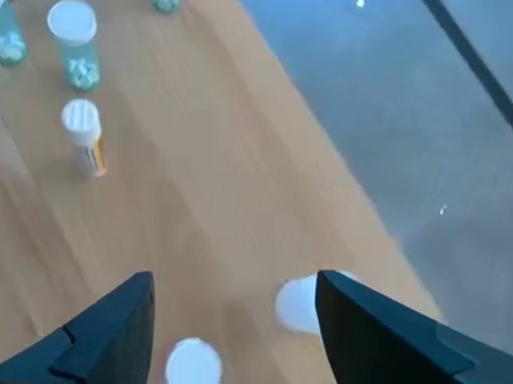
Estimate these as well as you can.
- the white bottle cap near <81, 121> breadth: 1.8 cm.
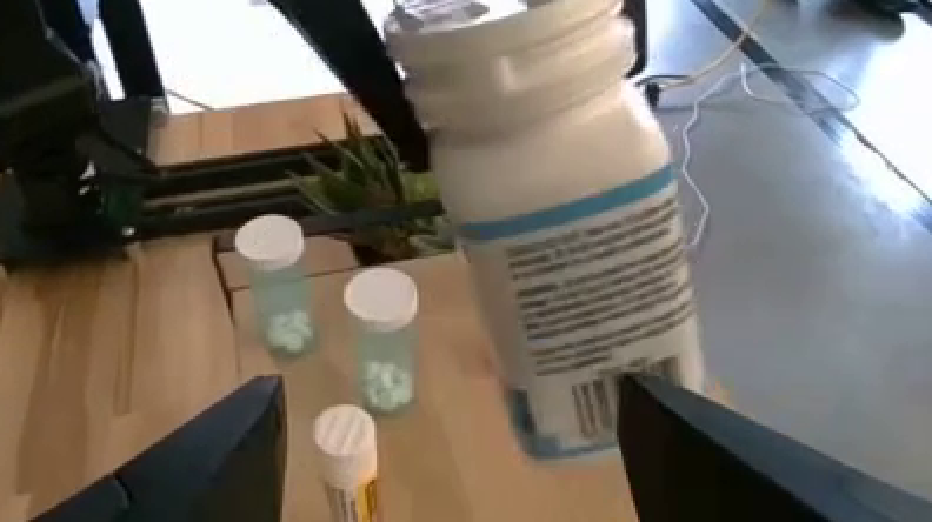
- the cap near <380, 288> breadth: 2.6 cm.
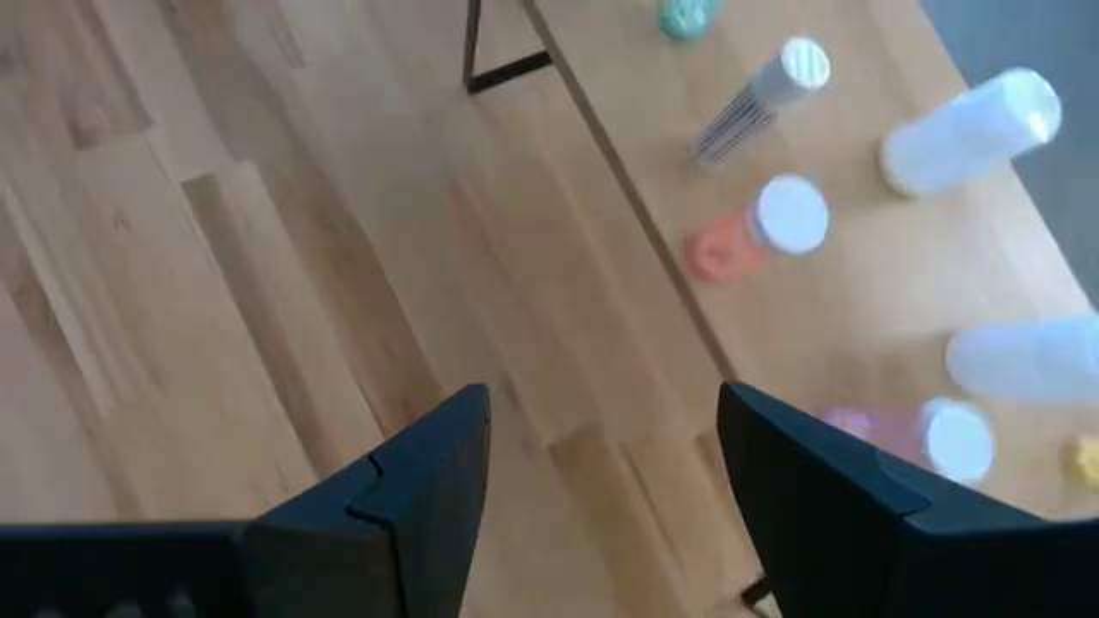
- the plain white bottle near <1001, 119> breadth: 3.3 cm.
